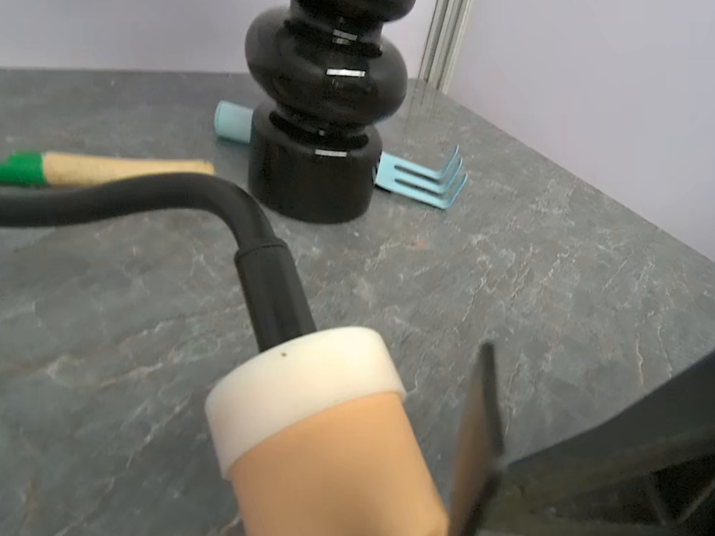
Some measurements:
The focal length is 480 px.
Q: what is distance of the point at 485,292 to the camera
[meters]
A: I'd estimate 0.327 m.
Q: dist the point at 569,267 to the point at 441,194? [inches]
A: About 4.9 in, straight-line.
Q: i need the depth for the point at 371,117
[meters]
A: 0.314 m from the camera.
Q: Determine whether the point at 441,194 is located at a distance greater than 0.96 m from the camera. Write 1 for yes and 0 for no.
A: 0
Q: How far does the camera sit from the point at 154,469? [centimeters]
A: Close to 18.9 cm.
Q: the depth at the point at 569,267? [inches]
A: 15.1 in.
